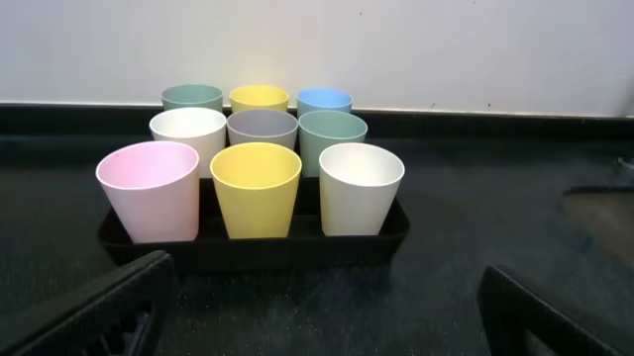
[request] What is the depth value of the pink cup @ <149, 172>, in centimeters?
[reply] Roughly 28.9 cm.
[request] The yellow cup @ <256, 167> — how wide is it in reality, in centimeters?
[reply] Roughly 6.2 cm.
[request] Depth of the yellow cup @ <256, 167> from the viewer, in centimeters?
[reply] Roughly 29.8 cm.
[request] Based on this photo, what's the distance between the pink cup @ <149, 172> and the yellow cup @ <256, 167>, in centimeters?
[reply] Roughly 9.6 cm.
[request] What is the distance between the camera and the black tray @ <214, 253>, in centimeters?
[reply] Roughly 26.4 cm.
